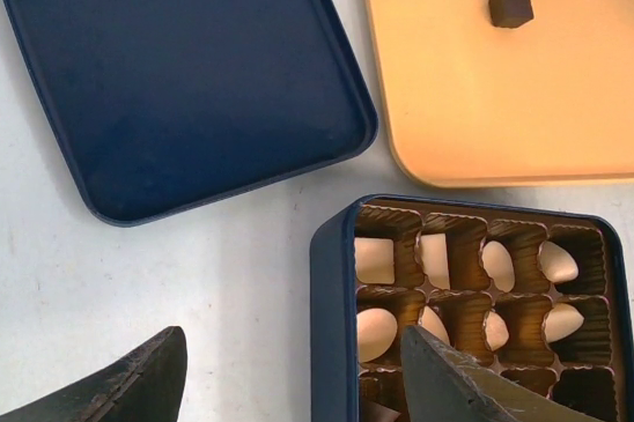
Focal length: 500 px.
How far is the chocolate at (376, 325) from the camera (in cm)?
29.2
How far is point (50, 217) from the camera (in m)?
0.262
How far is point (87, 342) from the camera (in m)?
0.258
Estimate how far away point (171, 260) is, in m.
0.278
